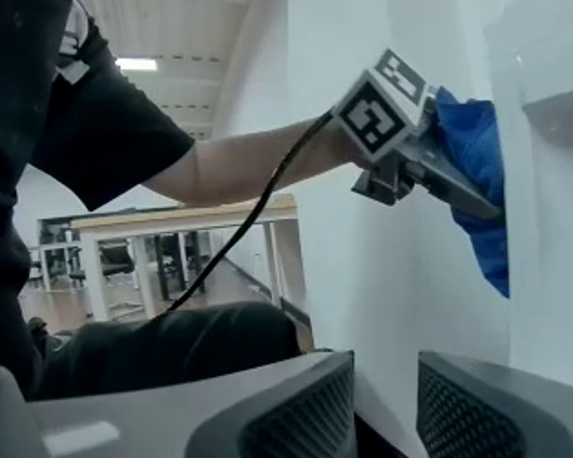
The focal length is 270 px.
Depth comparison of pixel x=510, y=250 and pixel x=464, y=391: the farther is pixel x=510, y=250.
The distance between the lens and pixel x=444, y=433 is 7 cm.
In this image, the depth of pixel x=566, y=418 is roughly 4 cm.
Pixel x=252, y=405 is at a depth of 7 cm.
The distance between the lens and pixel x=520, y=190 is 16 cm.
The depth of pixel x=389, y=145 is 23 cm.
